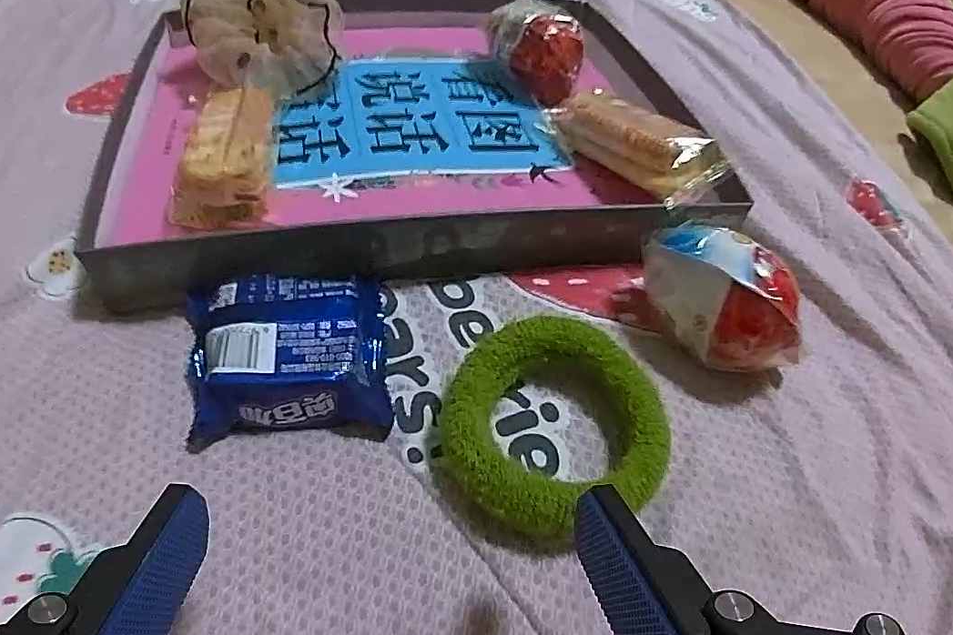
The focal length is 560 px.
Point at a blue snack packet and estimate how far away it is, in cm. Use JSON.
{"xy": [288, 359], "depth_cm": 17.9}
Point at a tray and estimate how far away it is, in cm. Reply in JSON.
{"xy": [405, 251], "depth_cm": 21.5}
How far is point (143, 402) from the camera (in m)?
0.186
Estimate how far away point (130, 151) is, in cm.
25.2
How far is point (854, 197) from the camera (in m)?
0.277
